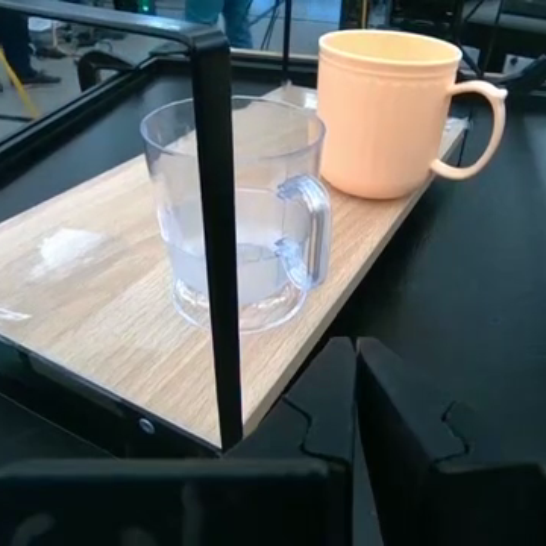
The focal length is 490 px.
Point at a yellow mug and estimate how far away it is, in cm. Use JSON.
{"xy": [389, 88], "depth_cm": 27.0}
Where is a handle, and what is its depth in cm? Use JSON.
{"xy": [476, 85], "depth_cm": 27.8}
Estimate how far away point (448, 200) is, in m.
0.43
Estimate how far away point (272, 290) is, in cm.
22.0
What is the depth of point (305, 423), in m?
0.07
